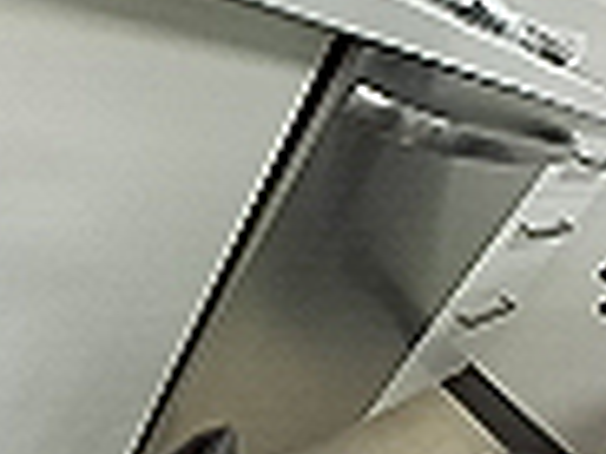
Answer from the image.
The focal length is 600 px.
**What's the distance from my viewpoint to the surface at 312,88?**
49.2 cm

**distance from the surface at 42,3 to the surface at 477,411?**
156.4 cm

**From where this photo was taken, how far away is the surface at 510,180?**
90.5 cm

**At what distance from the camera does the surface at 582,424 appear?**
146.0 cm

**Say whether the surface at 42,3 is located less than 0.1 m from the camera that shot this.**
nope

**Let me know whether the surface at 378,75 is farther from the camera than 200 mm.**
yep

